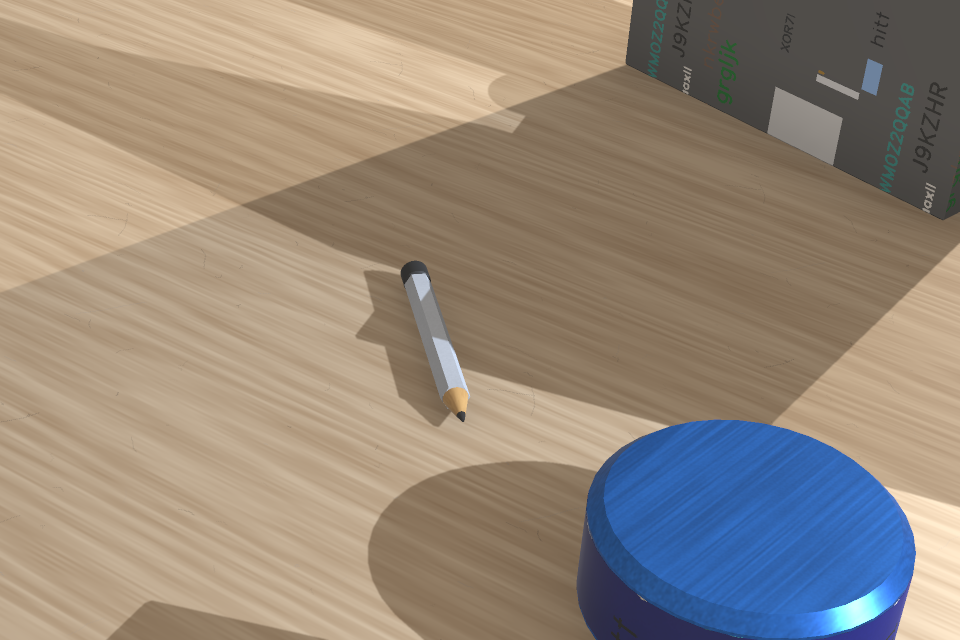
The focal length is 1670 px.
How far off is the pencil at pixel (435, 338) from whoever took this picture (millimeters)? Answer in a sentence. That's 534 millimetres.
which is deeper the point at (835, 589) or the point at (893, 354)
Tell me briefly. Probably the point at (893, 354).
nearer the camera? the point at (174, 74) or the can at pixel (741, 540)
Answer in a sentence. I'd say the can at pixel (741, 540).
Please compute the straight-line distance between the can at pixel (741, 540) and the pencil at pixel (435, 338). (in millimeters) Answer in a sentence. They're about 147 millimetres apart.
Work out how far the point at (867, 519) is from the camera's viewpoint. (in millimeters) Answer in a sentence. It's roughly 431 millimetres from the lens.
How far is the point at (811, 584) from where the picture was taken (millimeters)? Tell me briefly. Depth: 409 millimetres.
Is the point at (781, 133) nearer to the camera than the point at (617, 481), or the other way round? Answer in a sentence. The point at (617, 481) is closer.
